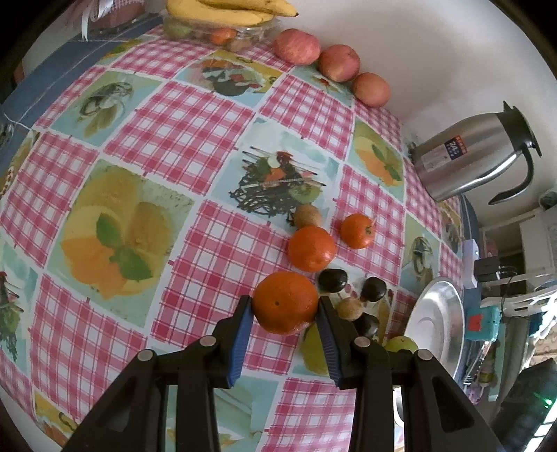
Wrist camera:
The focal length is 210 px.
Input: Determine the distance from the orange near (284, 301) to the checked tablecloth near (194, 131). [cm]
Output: The distance is about 18.2 centimetres.
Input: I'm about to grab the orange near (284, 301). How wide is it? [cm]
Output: Around 3.5 centimetres across.
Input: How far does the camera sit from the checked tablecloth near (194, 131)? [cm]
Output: I'd say 17.8 centimetres.
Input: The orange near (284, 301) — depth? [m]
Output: Its depth is about 0.102 metres.
